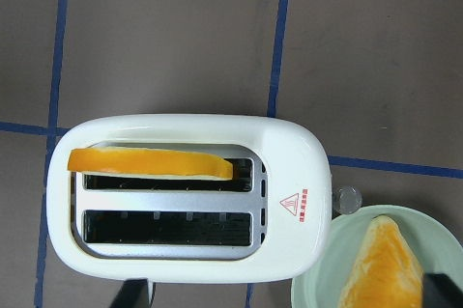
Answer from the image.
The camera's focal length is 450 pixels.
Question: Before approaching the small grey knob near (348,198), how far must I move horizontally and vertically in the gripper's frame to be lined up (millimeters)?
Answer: 68 millimeters right; 26 millimeters down.

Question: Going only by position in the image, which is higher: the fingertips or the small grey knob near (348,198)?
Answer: The small grey knob near (348,198).

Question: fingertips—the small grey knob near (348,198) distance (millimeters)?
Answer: 216 millimeters.

